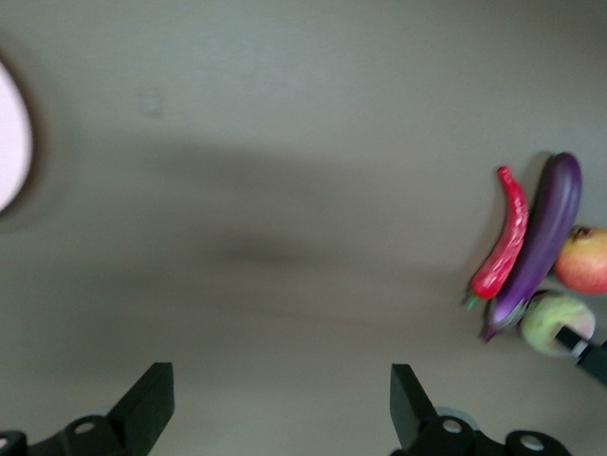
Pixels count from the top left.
Straight-line from the fingertips, is the red chili pepper further than 18 cm away? Yes.
Would 60 cm of travel straight ahead put the fingertips further forward than the purple eggplant? Yes.
Determine whether the purple eggplant is down or up from the red chili pepper in the image. Up.
Which sideways direction, as seen in the image, moves the gripper toward the purple eggplant? Right.
